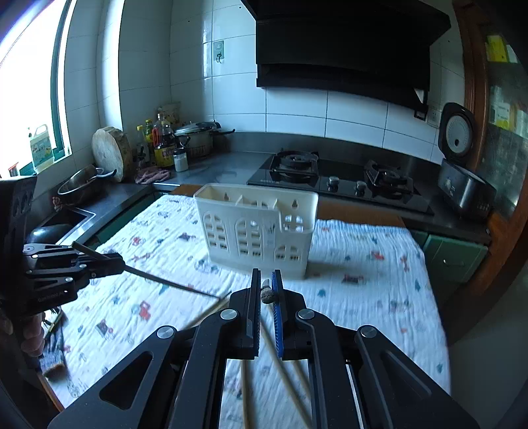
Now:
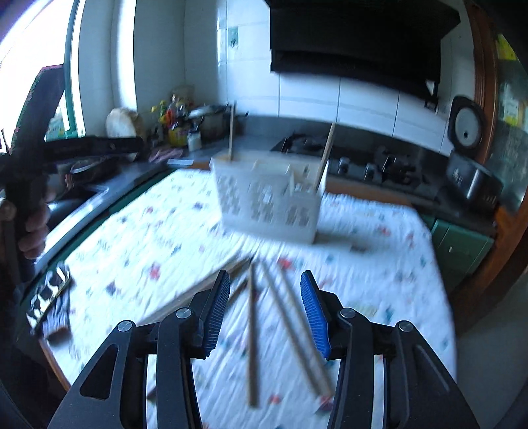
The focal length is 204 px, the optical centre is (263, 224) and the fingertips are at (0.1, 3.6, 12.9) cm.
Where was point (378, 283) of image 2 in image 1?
[372, 314]
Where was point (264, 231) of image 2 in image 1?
[253, 267]
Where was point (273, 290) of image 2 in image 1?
[265, 330]
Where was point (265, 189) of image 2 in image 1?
[252, 226]
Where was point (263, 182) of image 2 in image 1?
[250, 220]
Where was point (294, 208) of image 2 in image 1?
[283, 247]
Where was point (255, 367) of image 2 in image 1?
[250, 408]
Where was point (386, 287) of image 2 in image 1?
[381, 318]
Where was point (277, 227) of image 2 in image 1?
[267, 263]
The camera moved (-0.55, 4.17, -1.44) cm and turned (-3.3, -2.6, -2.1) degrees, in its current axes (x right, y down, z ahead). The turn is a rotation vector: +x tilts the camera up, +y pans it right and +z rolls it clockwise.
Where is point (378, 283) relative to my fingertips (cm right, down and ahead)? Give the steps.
Same point in image 1: (372, 314)
Lens distortion: too large to triangulate
Estimated depth ≈ 29.2 cm
Right of the camera ≈ 19.2 cm
Down from the camera ≈ 9.8 cm
From the fingertips = (right, down, depth) - fingertips = (19.2, 9.8, 29.2) - (0.1, 3.6, 12.9) = (19.1, 6.2, 16.3) cm
Between the fingers? no
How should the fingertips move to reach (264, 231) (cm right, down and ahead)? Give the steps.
Same point in image 1: (253, 267)
Lens distortion: small
With the camera's turn undone = (253, 267) rotated by (3.3, 2.6, 2.1) degrees = (261, 255)
Parallax in y = 255 - 231 = 24 px
Pixels from centre = 255 - 224 = 31 px
Depth = (focal length · move down - pixels from centre · move ahead) / parallax = (204 · 4.17 - 31 · (-1.44)) / 24 = (850.68 - (-44.64)) / 24 = 895.32 / 24 = 37.3 cm
Right of the camera = (x - centre x) · depth / focal length = (264 - 263) · 37.3 / 204 = 0.2 cm
Down from the camera = (y - centre y) · depth / focal length = (231 - 224) · 37.3 / 204 = 1.3 cm
From the fingertips = (right, down, depth) - fingertips = (0.2, 1.3, 37.3) - (0.1, 3.6, 12.9) = (0.1, -2.3, 24.4) cm
Between the fingers? no
